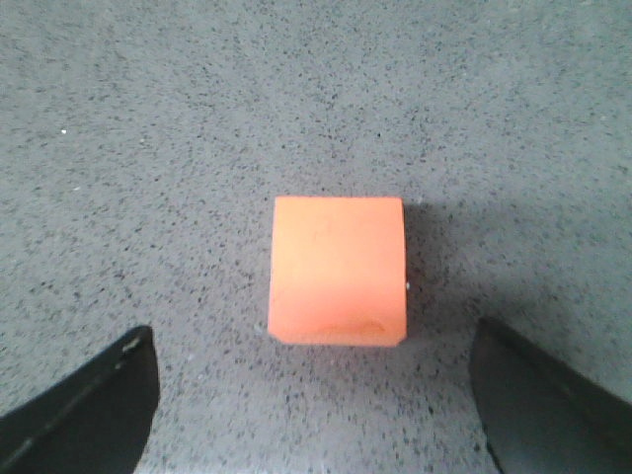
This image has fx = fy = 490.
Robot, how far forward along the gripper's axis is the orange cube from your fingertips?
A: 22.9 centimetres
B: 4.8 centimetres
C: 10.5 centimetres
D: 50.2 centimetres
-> C
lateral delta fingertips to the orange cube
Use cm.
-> Right: 0.8 centimetres
